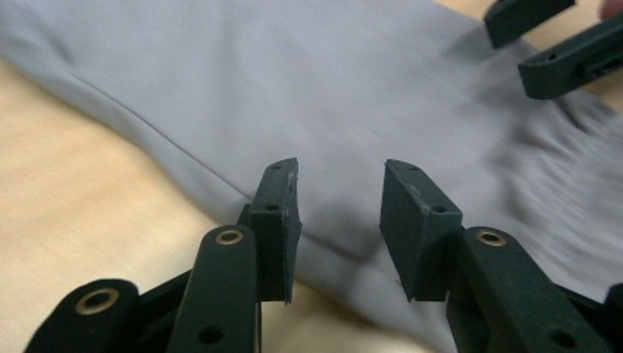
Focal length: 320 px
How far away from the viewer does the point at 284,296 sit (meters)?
0.079 meters.
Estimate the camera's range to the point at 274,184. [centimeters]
8.7 centimeters.
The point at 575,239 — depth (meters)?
0.143 meters.
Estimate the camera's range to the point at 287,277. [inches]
3.1 inches.
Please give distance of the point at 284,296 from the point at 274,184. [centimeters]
2.9 centimeters.
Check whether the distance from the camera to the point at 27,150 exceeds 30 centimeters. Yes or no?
No.
